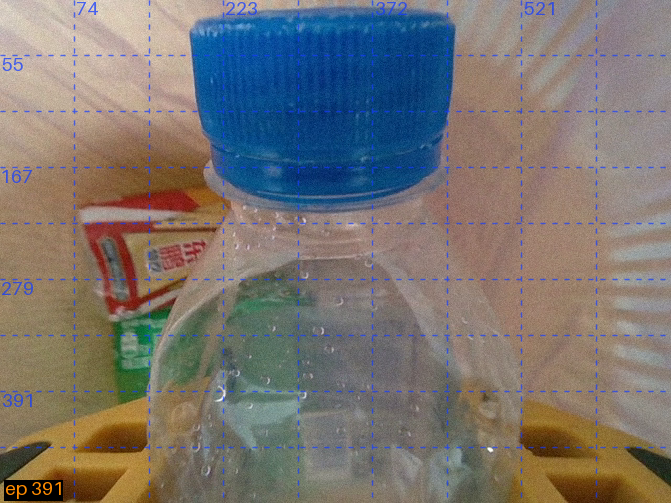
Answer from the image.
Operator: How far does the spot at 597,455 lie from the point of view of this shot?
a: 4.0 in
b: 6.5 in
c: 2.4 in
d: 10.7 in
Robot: c
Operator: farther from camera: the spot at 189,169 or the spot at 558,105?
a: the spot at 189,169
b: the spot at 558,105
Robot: a
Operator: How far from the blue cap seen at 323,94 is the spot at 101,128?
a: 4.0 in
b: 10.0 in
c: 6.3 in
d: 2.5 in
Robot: c
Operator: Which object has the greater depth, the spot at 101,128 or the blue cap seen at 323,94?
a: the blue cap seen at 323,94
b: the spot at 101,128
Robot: b
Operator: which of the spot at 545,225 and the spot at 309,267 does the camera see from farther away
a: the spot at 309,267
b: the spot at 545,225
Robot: b
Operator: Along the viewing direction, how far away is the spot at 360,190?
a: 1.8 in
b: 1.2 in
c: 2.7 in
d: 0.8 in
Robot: c
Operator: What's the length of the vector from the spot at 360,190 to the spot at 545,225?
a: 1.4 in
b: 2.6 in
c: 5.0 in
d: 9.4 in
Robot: b
